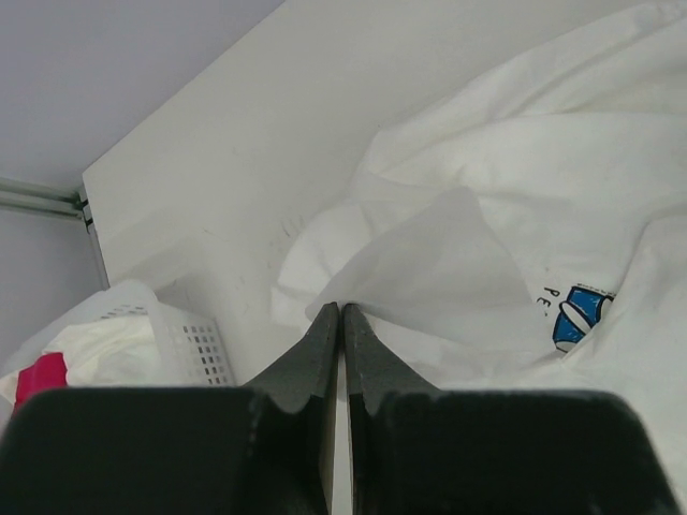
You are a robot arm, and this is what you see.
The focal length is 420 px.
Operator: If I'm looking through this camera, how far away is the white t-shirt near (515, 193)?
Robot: 321 mm
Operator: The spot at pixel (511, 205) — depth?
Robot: 323 mm
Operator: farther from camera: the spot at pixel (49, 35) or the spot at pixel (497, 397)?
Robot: the spot at pixel (49, 35)
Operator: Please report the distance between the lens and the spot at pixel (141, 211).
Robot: 517 mm
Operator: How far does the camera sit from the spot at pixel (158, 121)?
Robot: 511 mm
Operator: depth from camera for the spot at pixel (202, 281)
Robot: 467 mm
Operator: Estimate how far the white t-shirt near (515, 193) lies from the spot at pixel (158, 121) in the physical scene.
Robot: 424 mm
